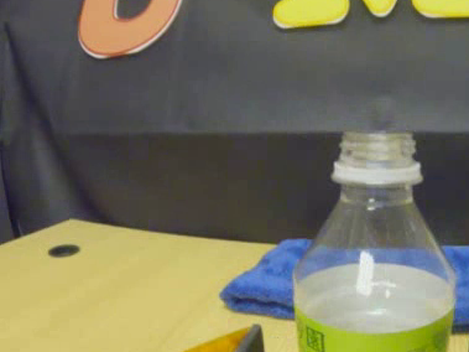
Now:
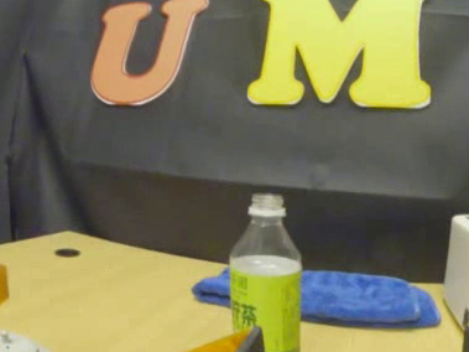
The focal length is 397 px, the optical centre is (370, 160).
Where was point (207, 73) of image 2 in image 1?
[218, 0]
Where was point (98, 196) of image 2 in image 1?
[99, 172]
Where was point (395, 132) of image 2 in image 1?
out of view
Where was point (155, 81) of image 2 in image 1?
[153, 20]
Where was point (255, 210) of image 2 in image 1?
[348, 167]
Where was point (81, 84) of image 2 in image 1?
[67, 42]
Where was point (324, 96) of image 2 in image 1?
[378, 8]
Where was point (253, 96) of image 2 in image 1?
[281, 18]
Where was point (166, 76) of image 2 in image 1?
[166, 12]
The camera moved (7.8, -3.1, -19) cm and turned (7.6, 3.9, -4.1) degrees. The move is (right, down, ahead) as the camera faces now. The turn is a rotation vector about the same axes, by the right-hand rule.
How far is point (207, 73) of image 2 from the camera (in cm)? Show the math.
Same point in image 1: (218, 0)
Lens distortion: too large to triangulate
Depth ≈ 79.3 cm
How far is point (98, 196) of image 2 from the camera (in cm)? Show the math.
Same point in image 1: (99, 172)
Lens distortion: too large to triangulate
Depth ≈ 80.9 cm
